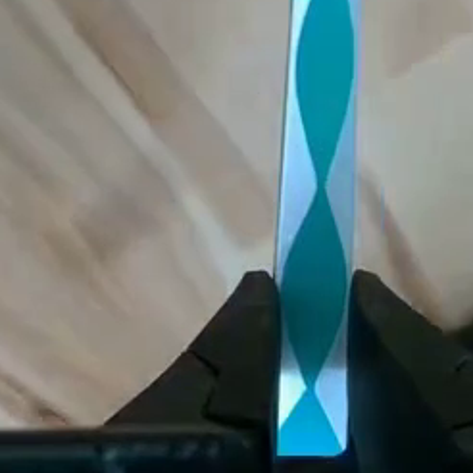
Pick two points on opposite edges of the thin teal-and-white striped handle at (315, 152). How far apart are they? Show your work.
True span ≈ 1.1 cm
Endpoints: (284, 151), (355, 154)
Span in pixels = √((355 - 284)² + (154 - 151)²) = 71 px
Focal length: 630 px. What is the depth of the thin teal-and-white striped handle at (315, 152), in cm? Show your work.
Depth = focal length × true span / span in pixels = 630 × 1.1 / 71 = 9.8 cm
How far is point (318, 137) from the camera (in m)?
0.099
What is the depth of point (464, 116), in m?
0.200
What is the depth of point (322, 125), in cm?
9.9
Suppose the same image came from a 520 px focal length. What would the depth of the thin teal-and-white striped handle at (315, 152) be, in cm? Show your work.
Depth = focal length × true span / span in pixels = 520 × 1.1 / 71 = 8.1 cm
